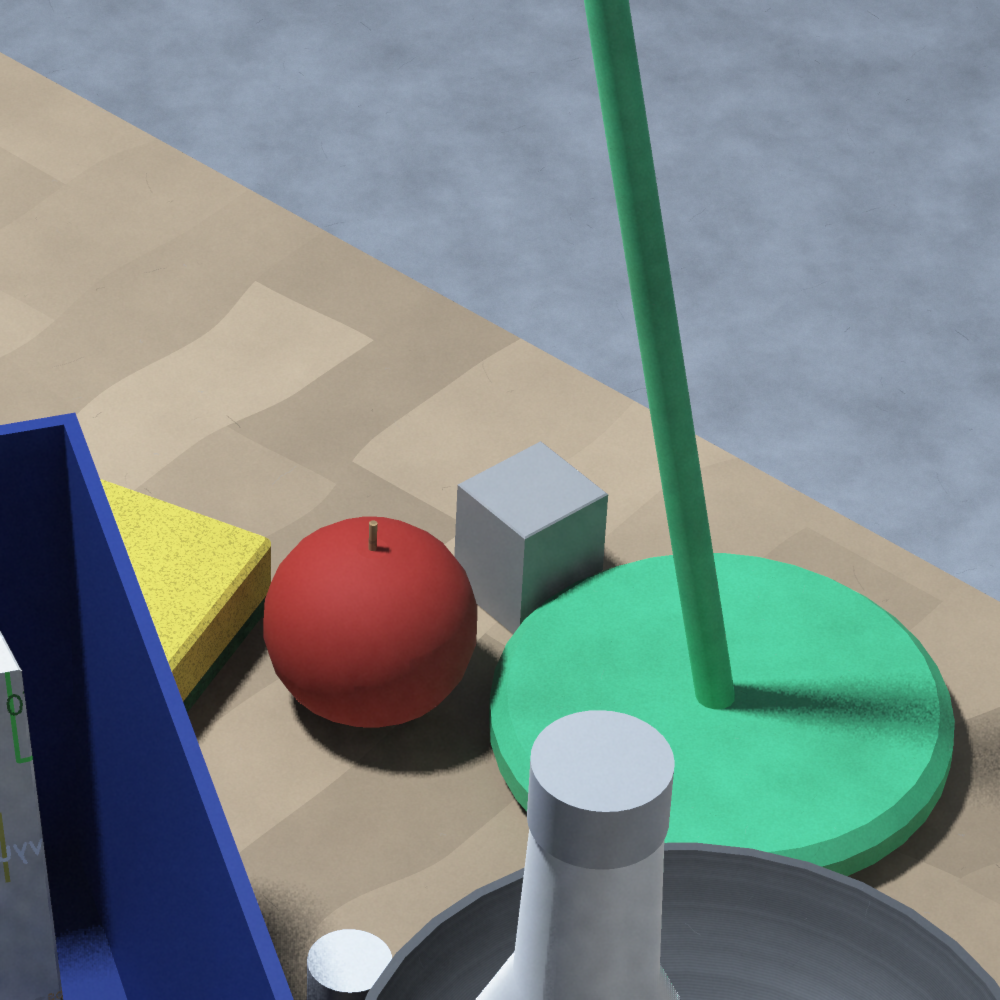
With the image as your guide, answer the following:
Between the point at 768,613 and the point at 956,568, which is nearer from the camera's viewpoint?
the point at 768,613

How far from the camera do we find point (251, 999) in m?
1.054

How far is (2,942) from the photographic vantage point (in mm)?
1074

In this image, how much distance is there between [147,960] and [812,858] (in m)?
0.208

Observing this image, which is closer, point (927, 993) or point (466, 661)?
point (927, 993)

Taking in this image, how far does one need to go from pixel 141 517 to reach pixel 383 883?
153 millimetres

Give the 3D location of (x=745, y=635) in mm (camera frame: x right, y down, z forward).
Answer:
(76, 42, 1350)

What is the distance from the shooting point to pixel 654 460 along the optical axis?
1.438 metres

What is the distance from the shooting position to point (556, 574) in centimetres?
136.4

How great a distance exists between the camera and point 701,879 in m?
1.246

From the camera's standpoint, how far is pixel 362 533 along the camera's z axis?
4.315 feet

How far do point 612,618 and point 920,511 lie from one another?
1.354 m

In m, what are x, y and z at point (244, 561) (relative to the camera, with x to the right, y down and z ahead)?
(-0.079, 0.019, 1.351)

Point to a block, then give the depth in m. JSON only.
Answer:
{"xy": [528, 532], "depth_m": 1.344}

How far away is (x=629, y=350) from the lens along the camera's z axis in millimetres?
2795

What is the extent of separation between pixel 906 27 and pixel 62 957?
1.927m

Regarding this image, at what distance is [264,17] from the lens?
305.8 centimetres

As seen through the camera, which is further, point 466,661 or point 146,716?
point 466,661
